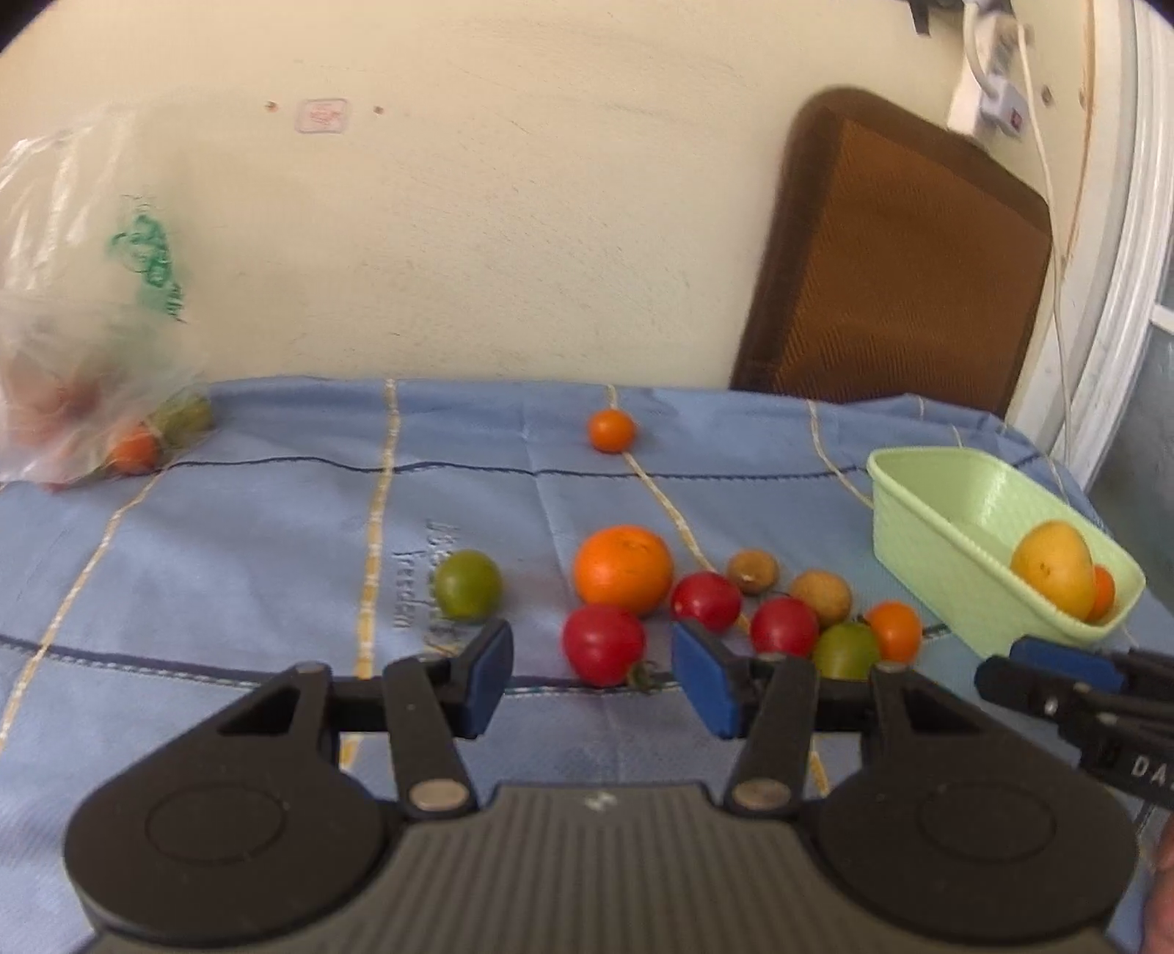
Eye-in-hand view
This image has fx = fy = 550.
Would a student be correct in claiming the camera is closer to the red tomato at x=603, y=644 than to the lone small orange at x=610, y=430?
yes
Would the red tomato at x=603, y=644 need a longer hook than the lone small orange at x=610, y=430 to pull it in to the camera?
no
